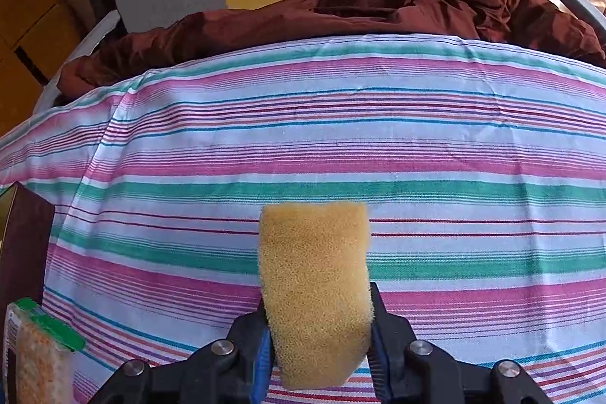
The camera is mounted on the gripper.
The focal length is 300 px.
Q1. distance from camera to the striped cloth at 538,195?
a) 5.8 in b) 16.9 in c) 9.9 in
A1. a)

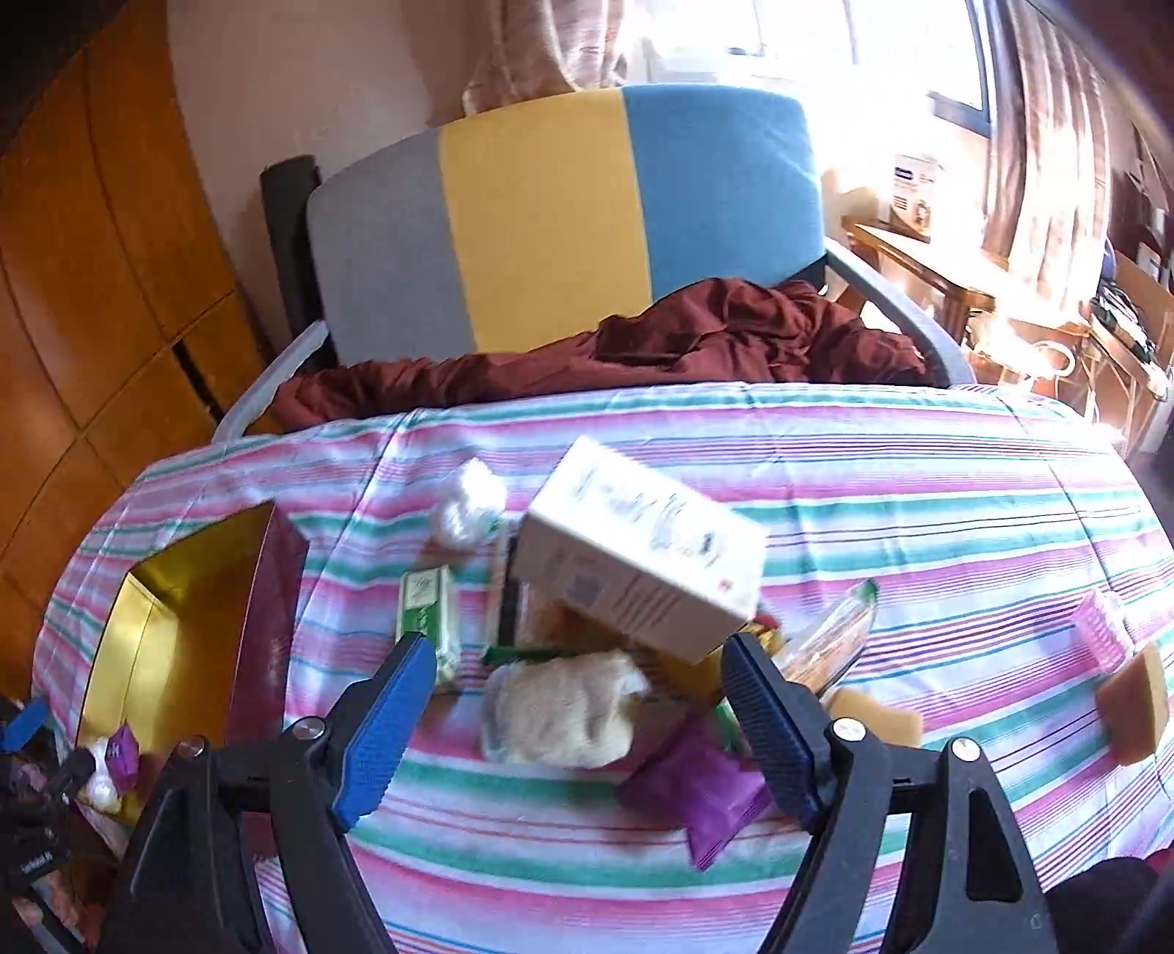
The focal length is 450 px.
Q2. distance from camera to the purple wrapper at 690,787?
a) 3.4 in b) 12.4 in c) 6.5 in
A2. c)

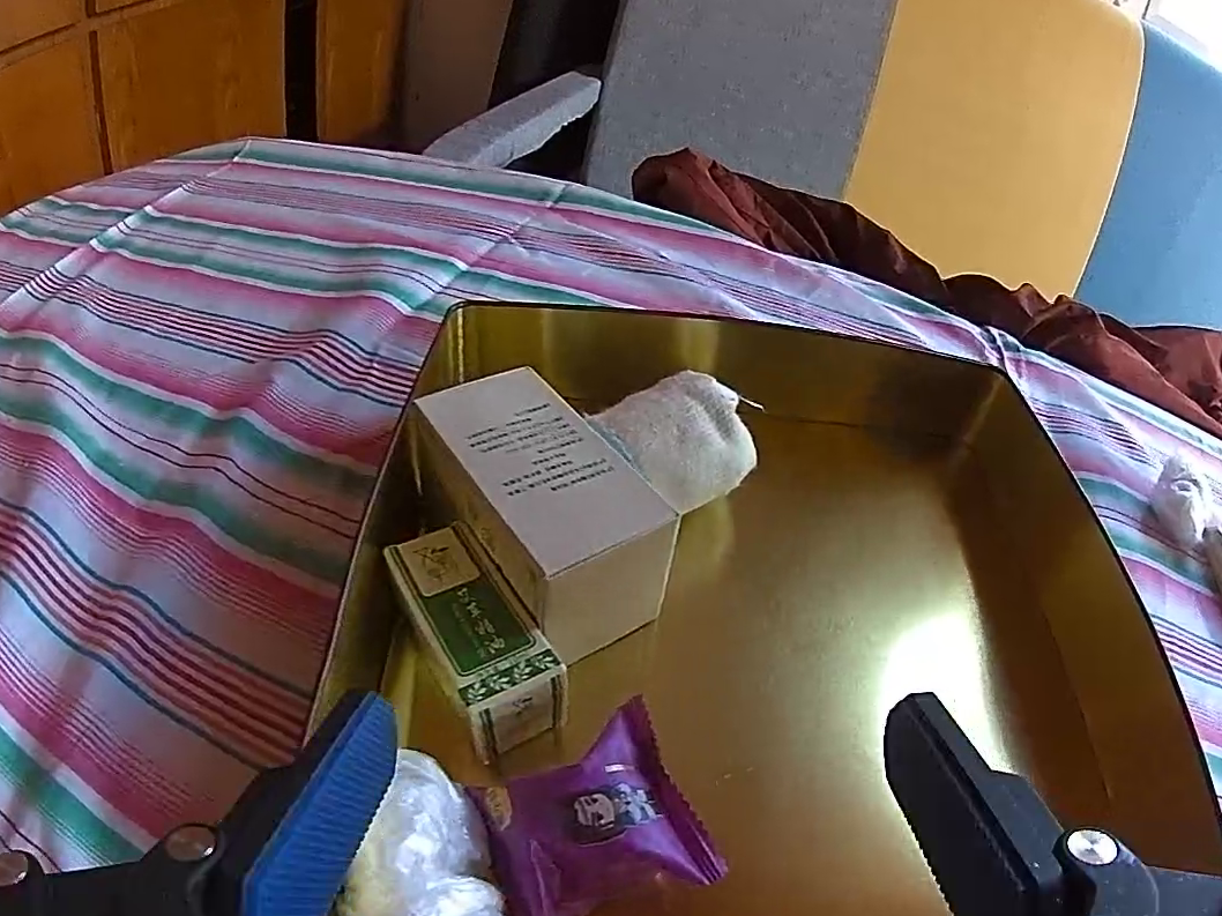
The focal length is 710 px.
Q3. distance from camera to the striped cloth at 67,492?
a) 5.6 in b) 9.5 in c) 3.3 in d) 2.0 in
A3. b)

